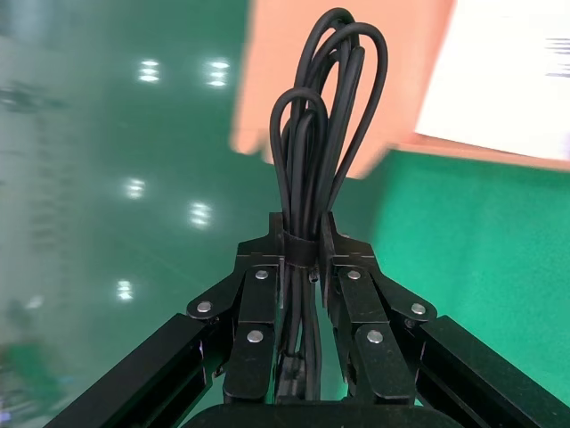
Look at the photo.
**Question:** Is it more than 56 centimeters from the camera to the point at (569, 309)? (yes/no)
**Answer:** no

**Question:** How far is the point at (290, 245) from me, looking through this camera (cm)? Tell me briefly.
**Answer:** Somewhere near 15.3 centimeters.

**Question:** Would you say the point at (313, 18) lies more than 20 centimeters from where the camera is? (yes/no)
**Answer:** yes

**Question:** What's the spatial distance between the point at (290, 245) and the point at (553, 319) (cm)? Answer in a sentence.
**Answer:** It's about 30.9 centimeters.

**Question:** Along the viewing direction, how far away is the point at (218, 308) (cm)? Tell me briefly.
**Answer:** Estimated at 10.7 centimeters.

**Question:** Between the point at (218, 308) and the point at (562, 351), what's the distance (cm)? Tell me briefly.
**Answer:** 35.9 centimeters or so.

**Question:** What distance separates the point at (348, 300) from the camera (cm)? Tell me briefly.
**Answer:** Looks like 10.9 centimeters.

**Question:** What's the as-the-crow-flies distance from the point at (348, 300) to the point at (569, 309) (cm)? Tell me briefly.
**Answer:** Straight line: 32.3 centimeters.

